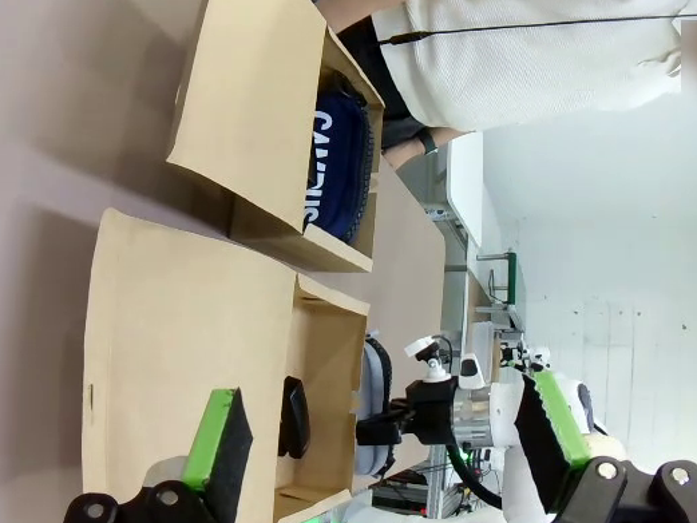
The box @ <187, 329> or the spot at <513, 102>, which one's closer? Answer in a sentence.

The closer one is the box @ <187, 329>.

I want to know how far the spot at <534, 328> is from the camera. Round it. Tell me briefly.

Somewhere near 3.3 meters.

The spot at <422, 0> is it farther from camera than the spot at <454, 407>? Reply YES or NO.

YES

